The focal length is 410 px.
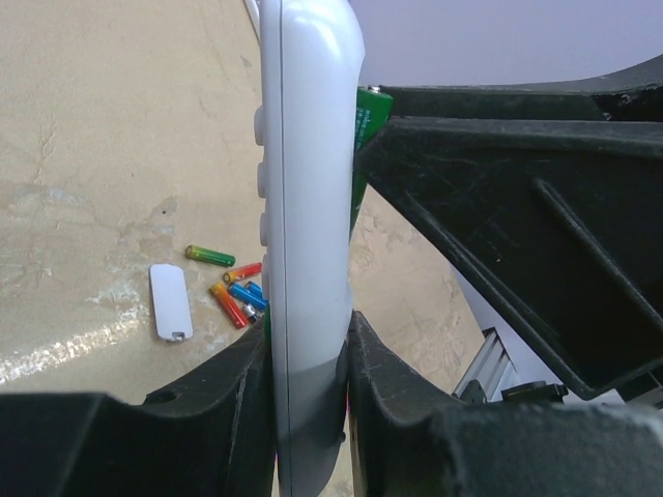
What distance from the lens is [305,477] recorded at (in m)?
0.110

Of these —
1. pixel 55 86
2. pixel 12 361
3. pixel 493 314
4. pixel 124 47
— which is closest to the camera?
pixel 12 361

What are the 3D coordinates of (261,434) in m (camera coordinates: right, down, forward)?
(-0.017, 0.042, 0.092)

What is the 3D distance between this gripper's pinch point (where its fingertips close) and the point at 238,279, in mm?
223

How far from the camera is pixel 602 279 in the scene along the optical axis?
0.304 ft

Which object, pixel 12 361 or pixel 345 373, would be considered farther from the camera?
pixel 12 361

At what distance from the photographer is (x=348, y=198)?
91mm

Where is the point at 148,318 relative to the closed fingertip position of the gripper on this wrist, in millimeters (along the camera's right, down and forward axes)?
(-127, 23, 139)

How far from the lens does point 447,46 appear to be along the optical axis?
29.52 inches

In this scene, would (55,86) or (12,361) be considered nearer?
(12,361)

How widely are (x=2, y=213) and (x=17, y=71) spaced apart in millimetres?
117

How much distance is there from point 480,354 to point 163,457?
0.733 m

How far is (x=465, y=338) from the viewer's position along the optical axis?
69.4cm

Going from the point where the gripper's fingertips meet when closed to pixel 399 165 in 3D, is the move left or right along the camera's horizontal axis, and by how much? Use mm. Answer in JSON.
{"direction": "right", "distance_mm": 21}

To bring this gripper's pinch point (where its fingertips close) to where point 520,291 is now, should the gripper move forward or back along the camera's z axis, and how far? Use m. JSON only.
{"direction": "back", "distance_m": 0.050}

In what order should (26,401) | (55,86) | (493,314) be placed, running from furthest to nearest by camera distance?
(493,314), (55,86), (26,401)

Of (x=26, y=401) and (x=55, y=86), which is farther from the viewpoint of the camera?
(x=55, y=86)

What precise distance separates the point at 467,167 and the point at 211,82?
0.436m

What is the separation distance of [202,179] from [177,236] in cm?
7.2

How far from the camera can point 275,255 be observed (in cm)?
8.9

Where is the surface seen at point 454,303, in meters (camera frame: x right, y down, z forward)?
(0.206, 0.093, 0.718)

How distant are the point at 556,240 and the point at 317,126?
0.059 m

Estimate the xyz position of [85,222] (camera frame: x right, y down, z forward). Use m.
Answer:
(-0.177, -0.021, 0.281)

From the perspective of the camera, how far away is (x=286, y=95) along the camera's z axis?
7.7 cm

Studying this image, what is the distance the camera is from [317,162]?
8.2cm

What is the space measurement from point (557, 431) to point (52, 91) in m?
0.381

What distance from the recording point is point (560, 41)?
659 millimetres
